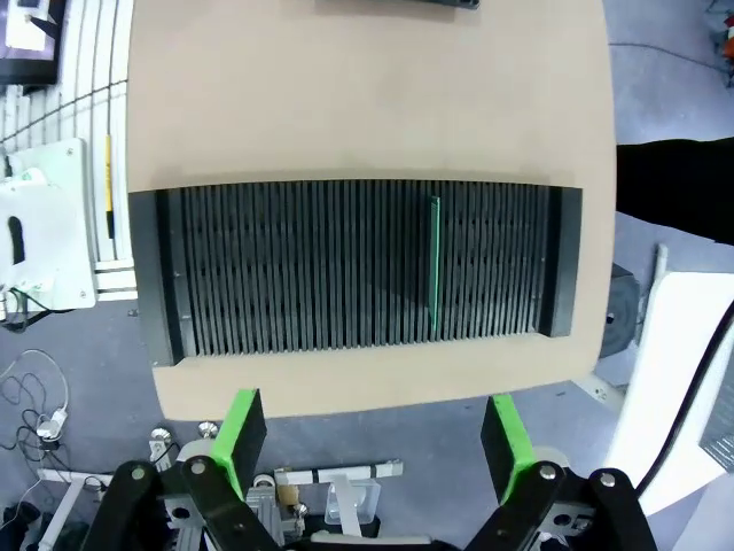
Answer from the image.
- Range to the spot at pixel column 168, row 442? (Unit: inches)
- About 53.0 inches from the camera.
- What is the true 3D distance from the spot at pixel column 85, row 444 to the long black ribbed rack seen at column 288, row 270? (Unit: inches)
- Approximately 62.3 inches.
- What's the camera's distance to the spot at pixel column 479, row 328? (Unit: inches)
- The depth is 18.4 inches.
- Could you work out the distance between the spot at pixel column 669, row 495 and the spot at pixel column 241, row 175? (Unit: inches)
- Estimated: 45.1 inches.
- Depth reading at the long black ribbed rack seen at column 288, row 270? (Unit: inches)
- 16.1 inches, roughly.
- Which is the more distant of the spot at pixel column 53, row 331 and the spot at pixel column 46, row 200?
- I'd go with the spot at pixel column 53, row 331.
- Answer this for the image: the spot at pixel column 241, row 175 closer to the camera than the spot at pixel column 669, row 495? Reply YES or NO.
- YES
